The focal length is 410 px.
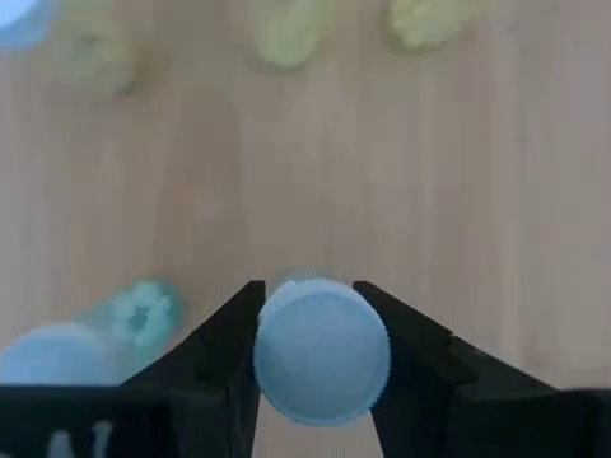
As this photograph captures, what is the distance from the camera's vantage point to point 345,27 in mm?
135

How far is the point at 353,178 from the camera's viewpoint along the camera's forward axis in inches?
5.47

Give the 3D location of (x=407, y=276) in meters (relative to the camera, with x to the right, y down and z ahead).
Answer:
(0.034, 0.016, 0.143)

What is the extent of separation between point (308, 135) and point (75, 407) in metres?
0.12

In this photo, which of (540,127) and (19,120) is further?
(540,127)

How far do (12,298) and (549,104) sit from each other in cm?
22.8

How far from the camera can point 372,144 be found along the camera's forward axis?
13.9 centimetres

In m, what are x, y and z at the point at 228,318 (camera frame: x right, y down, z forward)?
(-0.015, 0.017, 0.079)

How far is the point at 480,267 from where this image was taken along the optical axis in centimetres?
14.5

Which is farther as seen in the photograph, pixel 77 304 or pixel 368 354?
pixel 77 304

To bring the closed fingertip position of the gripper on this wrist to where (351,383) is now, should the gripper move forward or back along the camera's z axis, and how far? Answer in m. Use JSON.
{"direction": "back", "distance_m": 0.032}

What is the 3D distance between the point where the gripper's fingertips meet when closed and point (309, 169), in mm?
47

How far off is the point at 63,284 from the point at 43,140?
49mm

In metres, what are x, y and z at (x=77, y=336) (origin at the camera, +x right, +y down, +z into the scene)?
(-0.046, 0.022, 0.079)

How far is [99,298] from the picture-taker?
135 mm

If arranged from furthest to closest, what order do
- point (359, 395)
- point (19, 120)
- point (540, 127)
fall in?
point (540, 127)
point (19, 120)
point (359, 395)

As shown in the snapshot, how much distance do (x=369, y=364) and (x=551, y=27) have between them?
181 millimetres

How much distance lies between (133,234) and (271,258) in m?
0.05

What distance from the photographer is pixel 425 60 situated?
0.452 feet

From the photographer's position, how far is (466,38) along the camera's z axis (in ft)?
0.45

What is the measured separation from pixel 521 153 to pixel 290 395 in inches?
6.37

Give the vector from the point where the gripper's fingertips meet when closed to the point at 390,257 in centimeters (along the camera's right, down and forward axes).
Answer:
(2.7, -0.9, 3.3)

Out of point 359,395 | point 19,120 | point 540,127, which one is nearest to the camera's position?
point 359,395

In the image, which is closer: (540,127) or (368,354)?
(368,354)

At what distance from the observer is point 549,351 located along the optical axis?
197 millimetres

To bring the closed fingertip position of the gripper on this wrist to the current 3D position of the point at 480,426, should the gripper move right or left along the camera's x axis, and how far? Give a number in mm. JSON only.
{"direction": "right", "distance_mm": 21}

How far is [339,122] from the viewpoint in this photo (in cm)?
13.7
